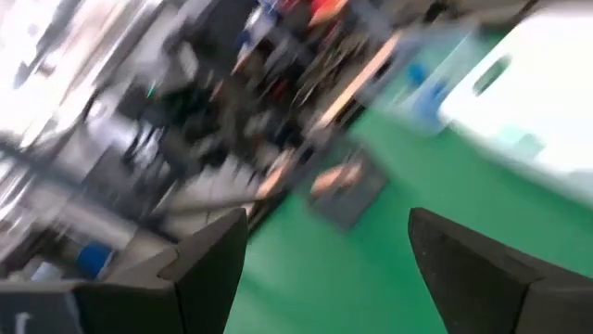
1. What distance separates pixel x=306, y=139 from the camera?
The camera is 64.1 centimeters from pixel x=306, y=139.
2. What distance separates pixel x=399, y=129 from the camera?
The camera is 53.2 centimeters from pixel x=399, y=129.
3. What distance separates pixel x=65, y=229 from the camera?
The camera is 319.1 centimeters from pixel x=65, y=229.
